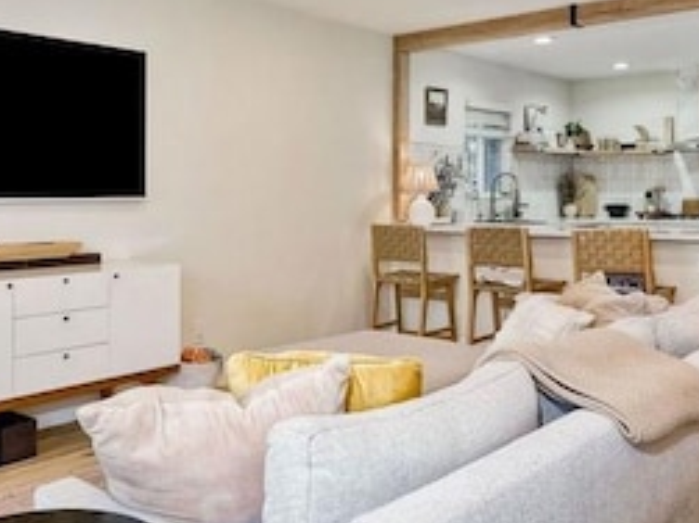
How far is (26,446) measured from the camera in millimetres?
3479

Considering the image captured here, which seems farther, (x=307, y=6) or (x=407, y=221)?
(x=407, y=221)

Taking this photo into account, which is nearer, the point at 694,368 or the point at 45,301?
the point at 694,368

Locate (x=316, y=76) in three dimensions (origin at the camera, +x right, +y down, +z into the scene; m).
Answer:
(-0.24, -1.27, 5.36)

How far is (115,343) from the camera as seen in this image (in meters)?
3.68

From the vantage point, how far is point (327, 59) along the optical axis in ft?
17.9

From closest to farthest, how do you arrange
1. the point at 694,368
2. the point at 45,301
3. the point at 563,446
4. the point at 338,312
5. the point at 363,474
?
the point at 363,474 → the point at 563,446 → the point at 694,368 → the point at 45,301 → the point at 338,312

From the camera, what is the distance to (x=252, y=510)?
149 cm

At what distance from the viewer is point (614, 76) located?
8.64 m

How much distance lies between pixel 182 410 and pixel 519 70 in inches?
278

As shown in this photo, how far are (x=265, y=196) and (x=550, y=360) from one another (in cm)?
328

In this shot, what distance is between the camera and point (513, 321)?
250cm

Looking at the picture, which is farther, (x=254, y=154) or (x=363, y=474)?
(x=254, y=154)

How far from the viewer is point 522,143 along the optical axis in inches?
313

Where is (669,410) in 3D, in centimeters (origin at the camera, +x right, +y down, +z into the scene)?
(72, 33, 194)

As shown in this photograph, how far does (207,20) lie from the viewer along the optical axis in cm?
452

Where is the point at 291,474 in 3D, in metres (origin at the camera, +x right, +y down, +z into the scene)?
(-0.10, 0.34, 1.32)

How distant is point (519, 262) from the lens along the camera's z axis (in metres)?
5.27

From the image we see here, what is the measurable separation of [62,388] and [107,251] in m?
0.87

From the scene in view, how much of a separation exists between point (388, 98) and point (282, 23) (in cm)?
130

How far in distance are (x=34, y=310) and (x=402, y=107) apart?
360cm

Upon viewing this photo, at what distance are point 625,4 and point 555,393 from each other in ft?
12.7

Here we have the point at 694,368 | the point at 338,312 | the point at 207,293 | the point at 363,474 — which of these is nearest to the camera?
the point at 363,474
